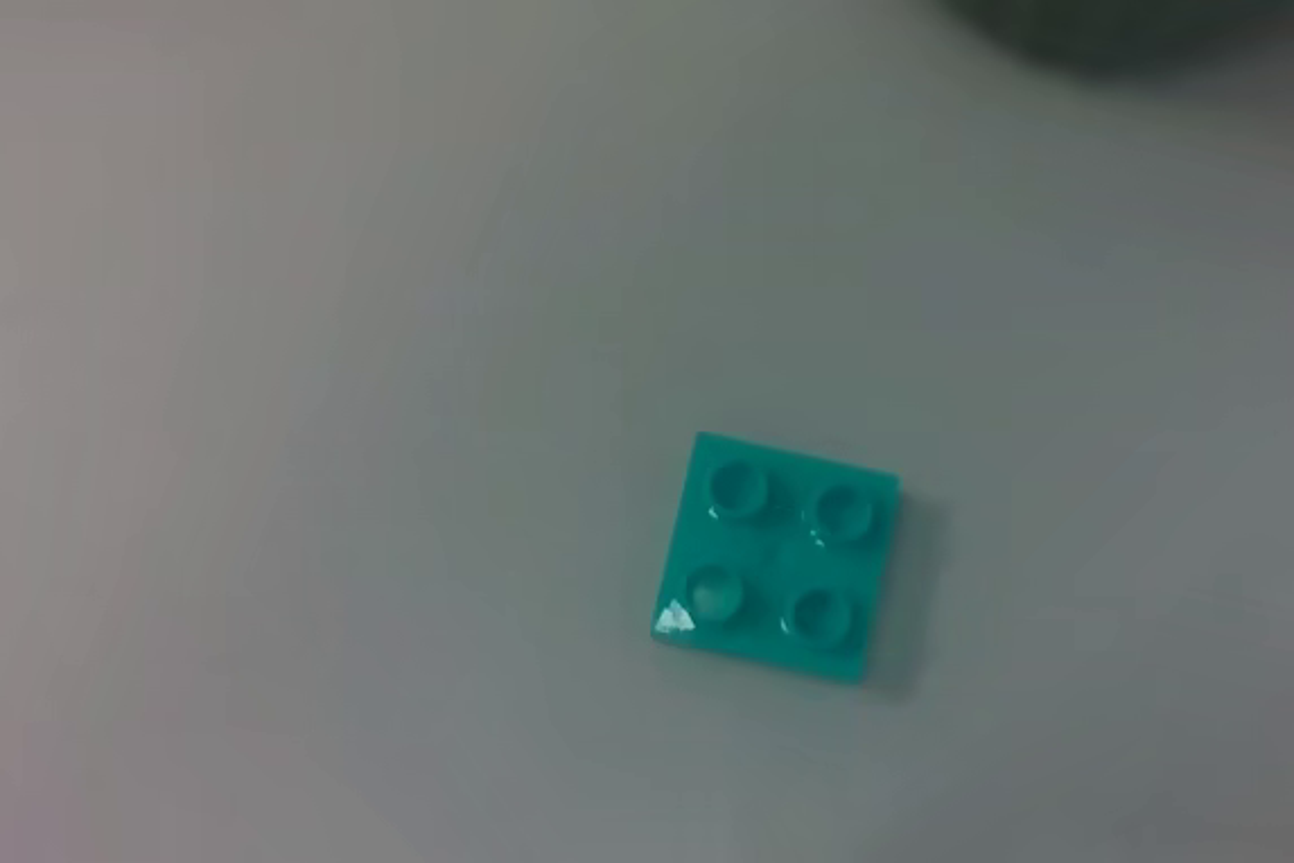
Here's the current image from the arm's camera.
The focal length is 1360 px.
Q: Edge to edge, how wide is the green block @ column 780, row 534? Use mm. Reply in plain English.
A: The estimated width of the green block @ column 780, row 534 is 32mm.
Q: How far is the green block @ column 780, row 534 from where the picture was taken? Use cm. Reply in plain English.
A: The green block @ column 780, row 534 lies at roughly 20.5cm from the camera.
